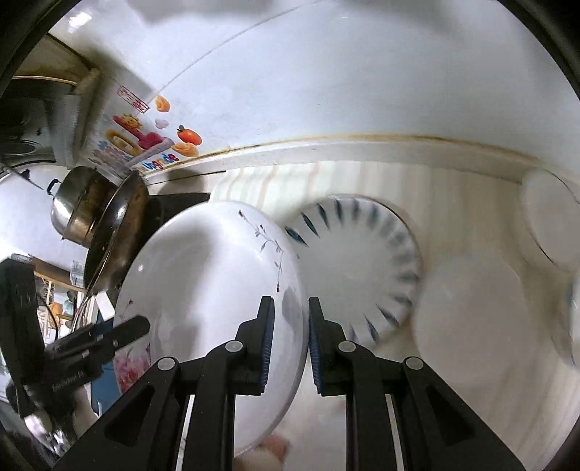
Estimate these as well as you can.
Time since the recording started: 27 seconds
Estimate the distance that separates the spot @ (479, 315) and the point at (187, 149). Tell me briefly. Straight line: 0.562 m.
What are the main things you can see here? Plates, white dishes, metal cookware, fruit stickers, black gripper
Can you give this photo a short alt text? A robot gripper holds a white plate over a counter with more dishes on it.
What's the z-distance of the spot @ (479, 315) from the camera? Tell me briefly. Estimated at 0.161 m.
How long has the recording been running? It has been running for 27 seconds.
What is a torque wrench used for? It is used to tighten a bolt or nut to a set torque.
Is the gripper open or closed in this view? Closed around a plate's rim
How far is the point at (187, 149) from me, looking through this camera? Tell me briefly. Close to 0.417 m.
